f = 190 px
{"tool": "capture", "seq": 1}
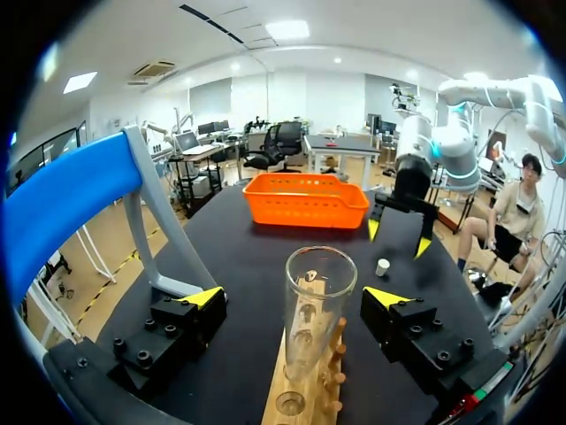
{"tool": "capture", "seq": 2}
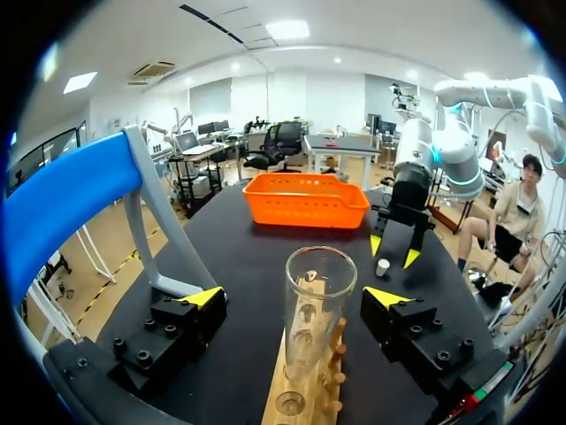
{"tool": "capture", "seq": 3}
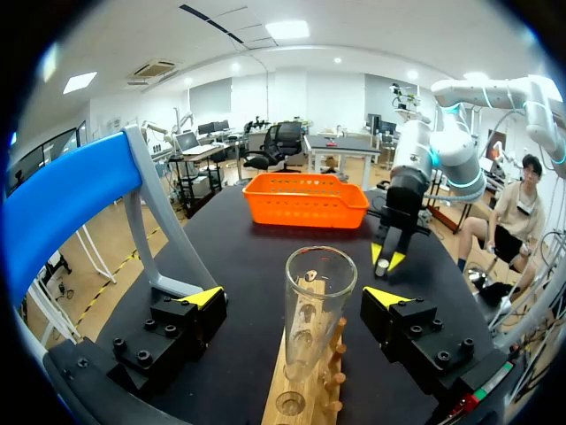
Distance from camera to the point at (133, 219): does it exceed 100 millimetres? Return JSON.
{"result": true}
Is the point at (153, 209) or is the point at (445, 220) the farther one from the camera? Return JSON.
{"result": "point at (445, 220)"}
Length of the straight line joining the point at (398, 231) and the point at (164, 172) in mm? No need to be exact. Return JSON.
{"result_mm": 5105}
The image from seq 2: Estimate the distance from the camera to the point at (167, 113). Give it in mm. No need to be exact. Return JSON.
{"result_mm": 3947}
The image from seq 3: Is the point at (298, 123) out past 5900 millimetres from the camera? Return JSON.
{"result": false}
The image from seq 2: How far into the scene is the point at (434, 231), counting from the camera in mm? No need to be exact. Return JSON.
{"result_mm": 1713}
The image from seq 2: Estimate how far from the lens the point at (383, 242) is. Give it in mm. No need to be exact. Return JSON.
{"result_mm": 390}
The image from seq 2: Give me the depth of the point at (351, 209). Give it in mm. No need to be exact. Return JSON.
{"result_mm": 401}
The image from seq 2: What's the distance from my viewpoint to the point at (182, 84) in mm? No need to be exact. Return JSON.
{"result_mm": 3517}
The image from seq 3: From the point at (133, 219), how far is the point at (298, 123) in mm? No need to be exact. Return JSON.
{"result_mm": 3243}
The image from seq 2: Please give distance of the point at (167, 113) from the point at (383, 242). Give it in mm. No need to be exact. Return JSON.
{"result_mm": 6154}
